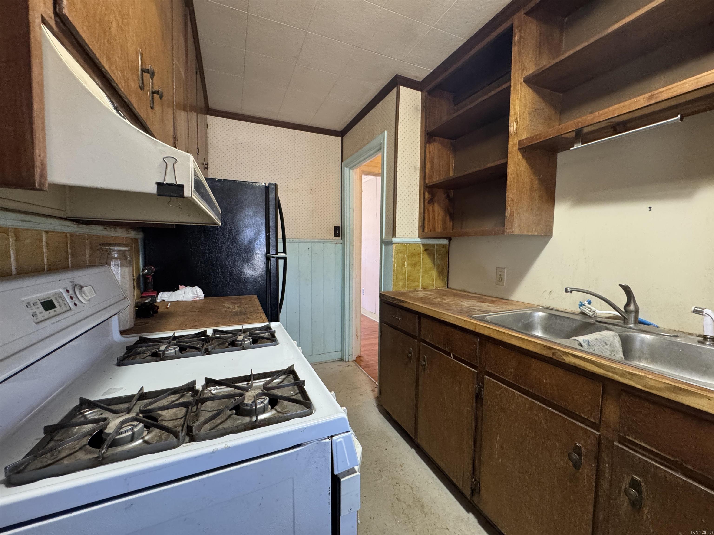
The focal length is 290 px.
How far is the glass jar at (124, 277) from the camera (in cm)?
107.0
